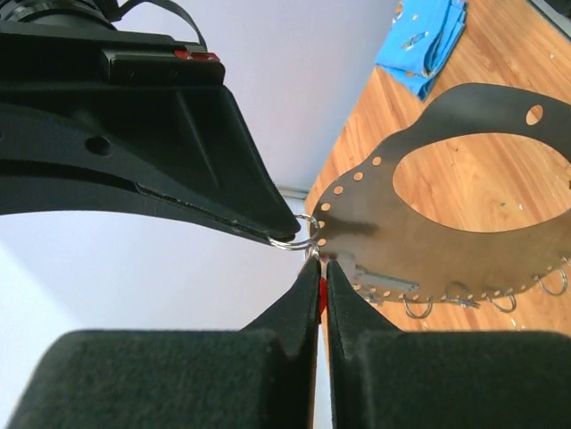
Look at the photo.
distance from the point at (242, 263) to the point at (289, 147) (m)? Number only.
0.321
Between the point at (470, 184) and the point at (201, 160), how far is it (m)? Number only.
0.417
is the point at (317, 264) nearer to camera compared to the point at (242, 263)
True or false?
true
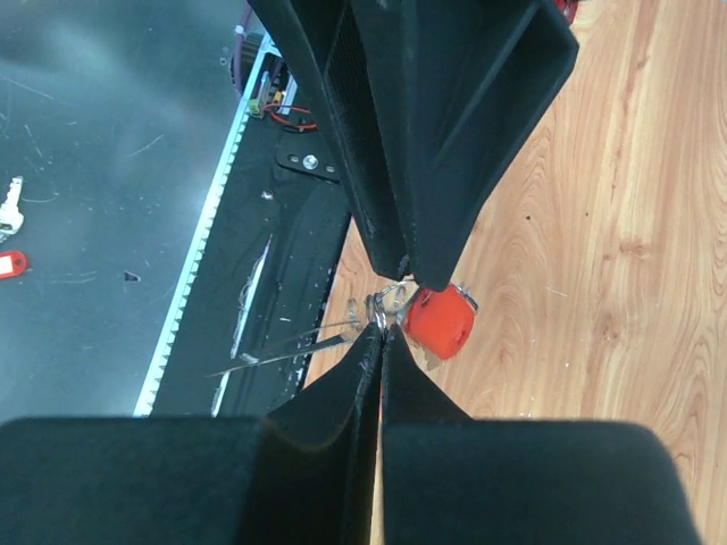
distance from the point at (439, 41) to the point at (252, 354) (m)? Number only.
0.379
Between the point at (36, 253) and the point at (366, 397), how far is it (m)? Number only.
0.463
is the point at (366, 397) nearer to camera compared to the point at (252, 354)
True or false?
true
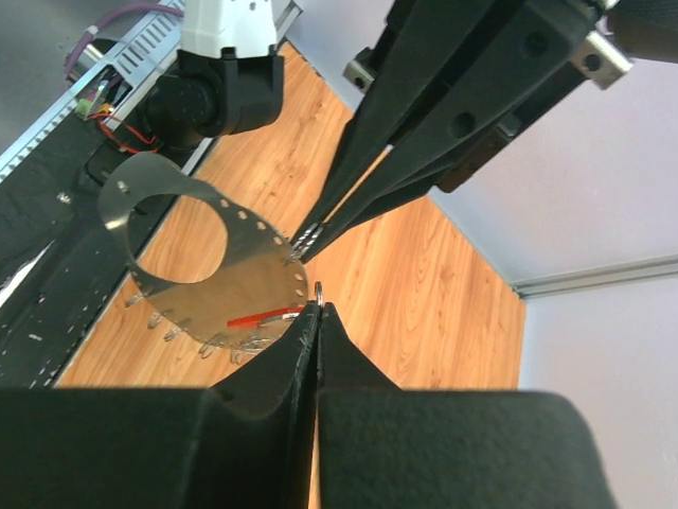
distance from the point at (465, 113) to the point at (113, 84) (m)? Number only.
0.402
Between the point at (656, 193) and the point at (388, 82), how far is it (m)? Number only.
0.740
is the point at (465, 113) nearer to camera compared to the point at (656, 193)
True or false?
true
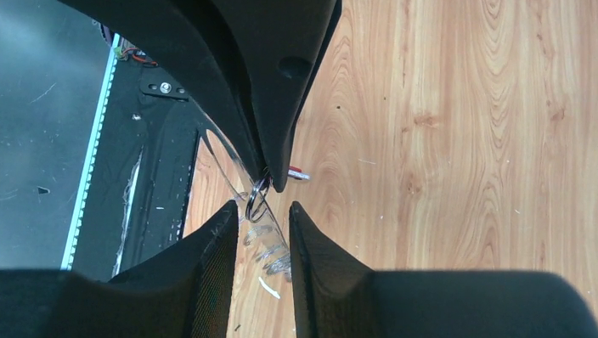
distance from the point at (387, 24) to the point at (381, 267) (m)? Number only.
0.319
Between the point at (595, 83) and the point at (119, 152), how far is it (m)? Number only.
0.635
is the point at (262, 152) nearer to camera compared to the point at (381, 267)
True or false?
true
